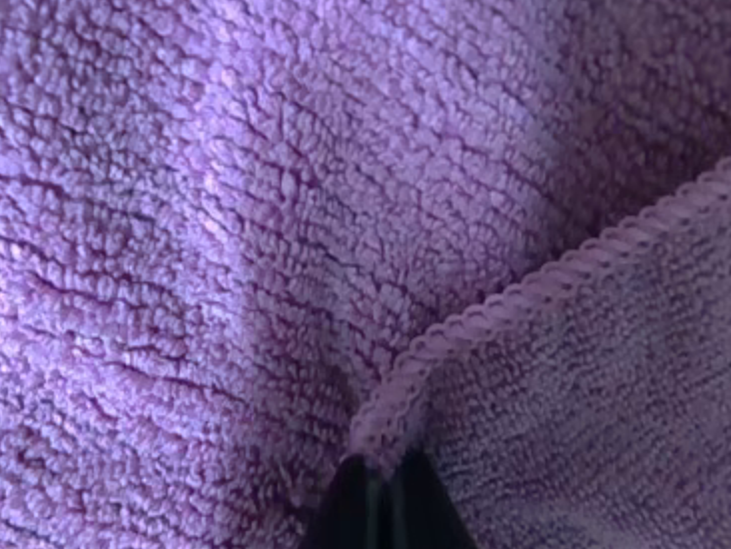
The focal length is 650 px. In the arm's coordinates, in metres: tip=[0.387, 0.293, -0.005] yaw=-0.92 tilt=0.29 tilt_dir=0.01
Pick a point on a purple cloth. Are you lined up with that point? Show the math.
Purple cloth: pixel (166, 148)
Spot straight below the gripper: (372, 500)
Error right in the image ≈ -0.026 m
Error up in the image ≈ 0.051 m
Image right, in the arm's axes = (cos(yaw), sin(yaw)) = (cos(-0.92), sin(-0.92)) = (0.606, -0.796)
Image up, in the arm's axes = (-sin(yaw), cos(yaw)) = (0.796, 0.606)
Move = error right × image right + error up × image up = -0.026 × (0.606, -0.796) + 0.051 × (0.796, 0.606) = (0.025, 0.052) m
Target = tip + move = (0.387, 0.293) + (0.025, 0.052) = (0.412, 0.345) m
Distance to move = √(0.025² + 0.052²) = 0.058 m
Lined up (within 0.02 m)? 0.058 ≥ 0.02, so no
